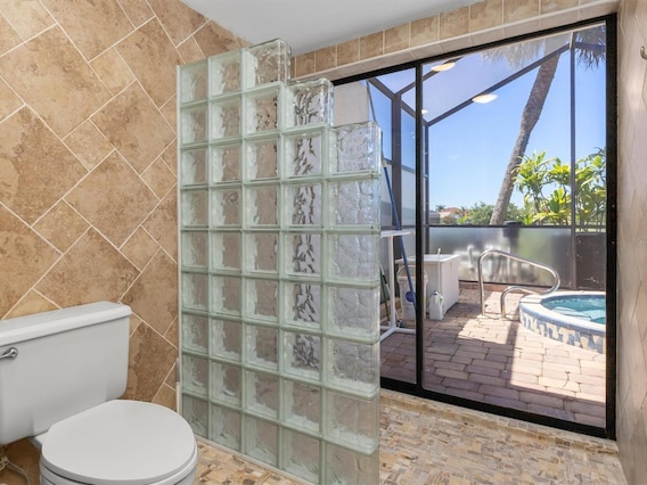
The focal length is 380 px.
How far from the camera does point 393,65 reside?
2242 millimetres

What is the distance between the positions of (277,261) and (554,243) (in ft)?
4.85

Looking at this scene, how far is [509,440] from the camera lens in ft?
6.20

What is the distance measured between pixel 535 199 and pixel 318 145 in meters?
1.27

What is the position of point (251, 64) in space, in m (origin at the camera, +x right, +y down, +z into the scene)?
(-0.32, -0.80, 1.70)

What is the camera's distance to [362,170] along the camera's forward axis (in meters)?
1.44

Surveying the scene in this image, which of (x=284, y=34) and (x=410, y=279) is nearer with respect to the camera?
(x=284, y=34)

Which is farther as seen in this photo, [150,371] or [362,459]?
[150,371]

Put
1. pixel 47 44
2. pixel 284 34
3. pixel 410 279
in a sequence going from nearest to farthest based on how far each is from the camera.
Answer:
pixel 47 44, pixel 284 34, pixel 410 279

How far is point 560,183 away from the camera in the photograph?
200 cm

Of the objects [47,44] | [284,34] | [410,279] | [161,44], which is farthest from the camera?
[410,279]

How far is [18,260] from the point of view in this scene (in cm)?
133

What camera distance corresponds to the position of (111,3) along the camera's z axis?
1571mm

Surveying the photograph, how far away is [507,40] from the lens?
1.97 m

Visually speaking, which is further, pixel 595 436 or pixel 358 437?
pixel 595 436

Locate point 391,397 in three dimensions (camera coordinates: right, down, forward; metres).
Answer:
(0.40, 0.91, 2.26)

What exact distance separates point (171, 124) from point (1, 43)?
68 cm

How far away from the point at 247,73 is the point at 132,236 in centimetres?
89

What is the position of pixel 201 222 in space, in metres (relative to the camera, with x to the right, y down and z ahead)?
(-0.60, -0.10, 1.86)

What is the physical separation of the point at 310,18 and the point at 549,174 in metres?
1.49

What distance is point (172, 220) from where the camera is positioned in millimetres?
1867

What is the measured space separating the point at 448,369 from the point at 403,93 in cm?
168

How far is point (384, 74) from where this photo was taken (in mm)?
2326
